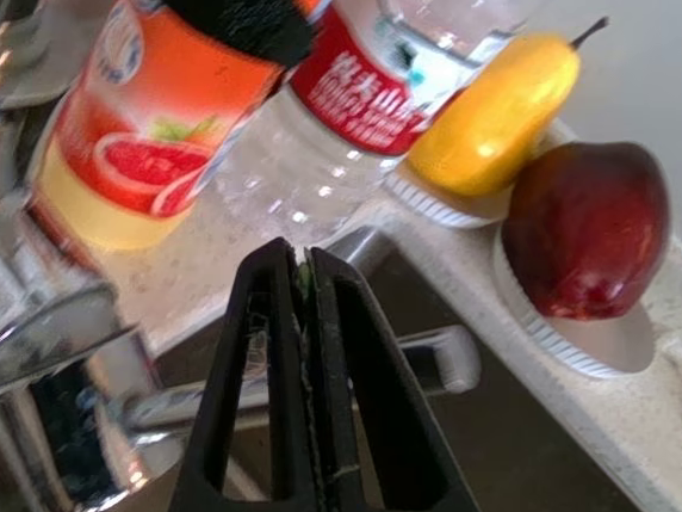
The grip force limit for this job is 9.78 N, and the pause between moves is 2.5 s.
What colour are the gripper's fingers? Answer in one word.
Black
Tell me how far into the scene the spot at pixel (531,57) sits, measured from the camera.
~39 cm
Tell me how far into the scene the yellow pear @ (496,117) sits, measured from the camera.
~39 cm
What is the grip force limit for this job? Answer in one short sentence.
The grip force limit is 9.78 N.
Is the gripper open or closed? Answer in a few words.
It is closed.
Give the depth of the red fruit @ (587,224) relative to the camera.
~38 cm
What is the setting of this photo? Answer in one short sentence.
It shows a speckled, light-coloured counter beside a sink.
